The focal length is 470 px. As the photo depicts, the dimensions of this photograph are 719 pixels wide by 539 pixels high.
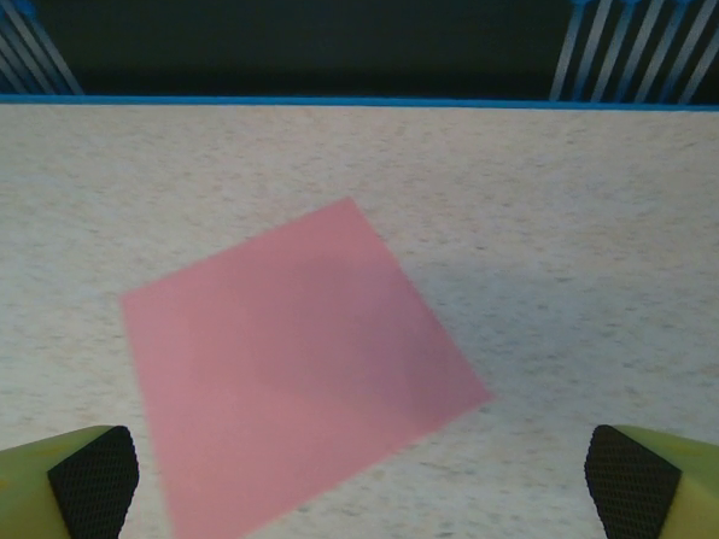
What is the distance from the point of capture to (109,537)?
0.084 meters

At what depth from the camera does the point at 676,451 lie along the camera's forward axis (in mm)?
76

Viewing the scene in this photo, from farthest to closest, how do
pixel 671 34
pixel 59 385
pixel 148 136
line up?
1. pixel 148 136
2. pixel 671 34
3. pixel 59 385

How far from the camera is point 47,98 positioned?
19.61 inches

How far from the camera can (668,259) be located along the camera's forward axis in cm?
31.8

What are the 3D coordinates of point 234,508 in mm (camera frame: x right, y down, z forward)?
(-68, 129, 252)

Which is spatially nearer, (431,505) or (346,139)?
(431,505)

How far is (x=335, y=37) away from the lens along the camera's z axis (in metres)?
0.427

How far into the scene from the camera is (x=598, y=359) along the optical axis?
28.2 centimetres

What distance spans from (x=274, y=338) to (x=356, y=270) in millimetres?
74

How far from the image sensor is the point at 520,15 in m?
0.384

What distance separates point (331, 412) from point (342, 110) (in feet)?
0.942

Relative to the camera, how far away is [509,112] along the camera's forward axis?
419 millimetres

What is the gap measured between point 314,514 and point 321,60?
385mm

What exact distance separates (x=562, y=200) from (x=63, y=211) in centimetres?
40.8

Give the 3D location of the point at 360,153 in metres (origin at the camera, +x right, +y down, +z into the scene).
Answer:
(0.000, -0.099, 0.406)

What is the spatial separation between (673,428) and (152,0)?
1.698 feet

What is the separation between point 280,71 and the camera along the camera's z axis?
46.4 centimetres

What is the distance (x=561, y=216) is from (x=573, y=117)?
11.6cm

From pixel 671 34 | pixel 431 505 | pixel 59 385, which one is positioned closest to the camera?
pixel 431 505

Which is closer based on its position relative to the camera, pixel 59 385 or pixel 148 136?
pixel 59 385

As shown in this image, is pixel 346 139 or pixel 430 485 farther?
pixel 346 139

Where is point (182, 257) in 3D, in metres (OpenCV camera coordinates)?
(-0.134, -0.009, 0.356)
